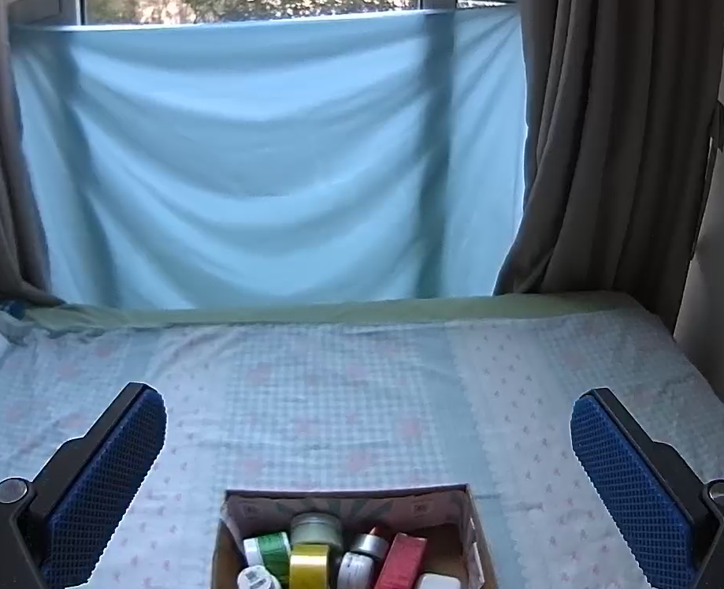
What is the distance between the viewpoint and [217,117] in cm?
100.3

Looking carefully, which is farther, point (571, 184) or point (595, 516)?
point (571, 184)

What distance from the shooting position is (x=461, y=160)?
1.092 metres

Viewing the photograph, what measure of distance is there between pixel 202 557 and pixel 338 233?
811 millimetres

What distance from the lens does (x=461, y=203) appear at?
1.151m

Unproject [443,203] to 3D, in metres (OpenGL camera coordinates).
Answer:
(0.196, 0.220, -1.148)

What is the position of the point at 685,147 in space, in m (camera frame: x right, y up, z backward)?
(0.713, 0.310, -0.862)

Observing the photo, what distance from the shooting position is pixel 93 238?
1147 mm

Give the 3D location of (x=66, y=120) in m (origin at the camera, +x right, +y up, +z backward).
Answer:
(-0.728, 0.408, -0.973)

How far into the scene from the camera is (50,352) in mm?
873

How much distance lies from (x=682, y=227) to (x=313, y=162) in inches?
34.32

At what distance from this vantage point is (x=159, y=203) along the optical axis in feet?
3.621

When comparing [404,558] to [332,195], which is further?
[332,195]

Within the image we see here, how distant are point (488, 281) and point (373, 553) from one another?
34.89 inches

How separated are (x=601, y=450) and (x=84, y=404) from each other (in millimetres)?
888

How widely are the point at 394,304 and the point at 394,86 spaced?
18.70 inches

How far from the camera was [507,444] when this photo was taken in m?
0.714

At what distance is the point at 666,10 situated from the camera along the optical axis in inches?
28.12

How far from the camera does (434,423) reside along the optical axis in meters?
0.759

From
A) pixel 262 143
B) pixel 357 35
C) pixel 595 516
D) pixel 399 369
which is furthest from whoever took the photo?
pixel 262 143

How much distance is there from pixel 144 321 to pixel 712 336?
128.6 centimetres

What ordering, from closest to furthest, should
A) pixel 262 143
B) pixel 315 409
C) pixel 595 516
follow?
pixel 595 516
pixel 315 409
pixel 262 143

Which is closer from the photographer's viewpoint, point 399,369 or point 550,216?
point 399,369
